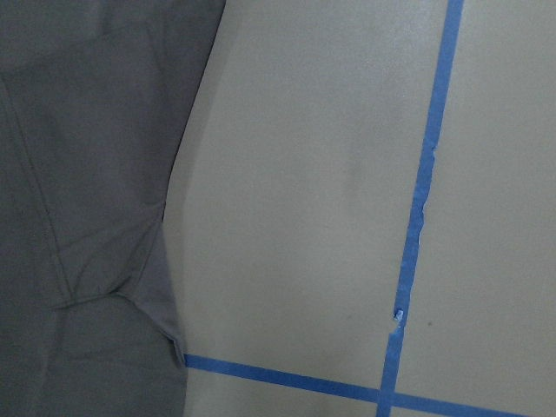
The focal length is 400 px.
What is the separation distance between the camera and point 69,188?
0.959 ft

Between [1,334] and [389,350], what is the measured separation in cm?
28.4

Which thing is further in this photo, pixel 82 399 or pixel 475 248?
pixel 82 399

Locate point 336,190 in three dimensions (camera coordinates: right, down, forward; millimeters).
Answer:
(40, -12, 280)

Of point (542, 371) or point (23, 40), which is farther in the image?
point (23, 40)

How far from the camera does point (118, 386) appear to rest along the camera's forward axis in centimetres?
29.2

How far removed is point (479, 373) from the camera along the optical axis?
0.28 meters

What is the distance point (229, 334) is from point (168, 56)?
203 millimetres

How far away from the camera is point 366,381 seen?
281 millimetres

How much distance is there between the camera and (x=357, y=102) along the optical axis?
0.912 ft

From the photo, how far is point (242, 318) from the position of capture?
28.7 centimetres

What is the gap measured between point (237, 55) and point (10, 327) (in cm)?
26.1

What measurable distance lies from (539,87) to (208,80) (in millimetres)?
226

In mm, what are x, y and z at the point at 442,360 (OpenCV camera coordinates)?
(113, 105, 276)

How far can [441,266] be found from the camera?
0.28 m

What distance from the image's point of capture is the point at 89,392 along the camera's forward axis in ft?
0.96

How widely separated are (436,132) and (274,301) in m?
0.16

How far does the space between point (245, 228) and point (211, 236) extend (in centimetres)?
2.5

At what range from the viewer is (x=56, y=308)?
29.4 centimetres

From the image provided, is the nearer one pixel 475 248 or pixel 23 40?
pixel 475 248

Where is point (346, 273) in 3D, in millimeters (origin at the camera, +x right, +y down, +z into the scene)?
(47, 46, 281)
